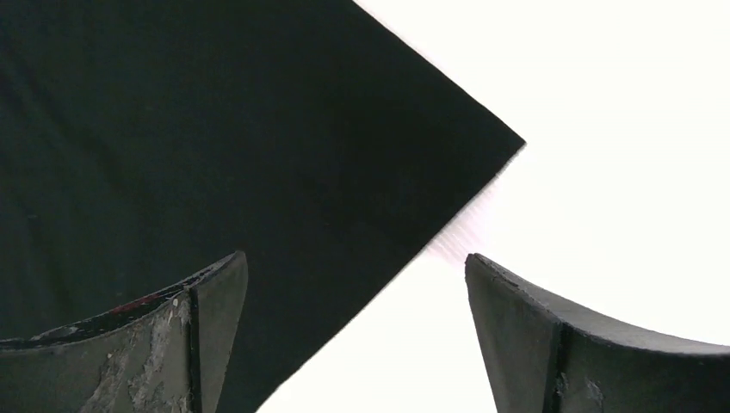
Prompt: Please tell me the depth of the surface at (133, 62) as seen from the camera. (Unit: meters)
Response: 0.238

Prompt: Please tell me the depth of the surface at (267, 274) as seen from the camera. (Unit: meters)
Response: 0.241

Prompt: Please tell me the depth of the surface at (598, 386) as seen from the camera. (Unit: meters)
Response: 0.064

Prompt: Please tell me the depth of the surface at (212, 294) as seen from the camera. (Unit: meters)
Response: 0.111

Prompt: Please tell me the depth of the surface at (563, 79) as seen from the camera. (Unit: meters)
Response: 0.174

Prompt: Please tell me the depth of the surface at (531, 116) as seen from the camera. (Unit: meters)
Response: 0.181

